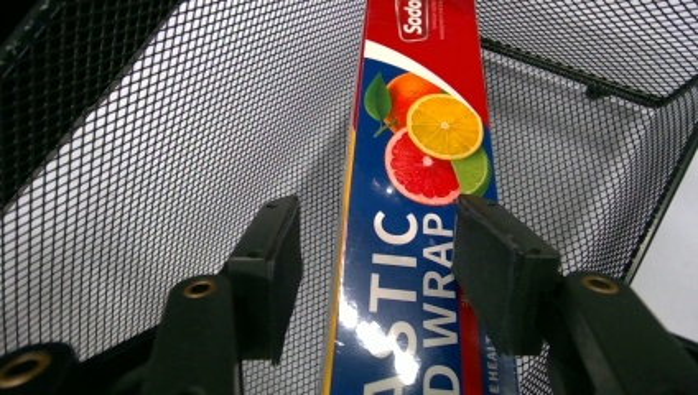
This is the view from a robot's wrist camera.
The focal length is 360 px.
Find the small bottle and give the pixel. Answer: Not in the image.
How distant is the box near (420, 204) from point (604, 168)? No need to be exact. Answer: Roughly 160 mm.
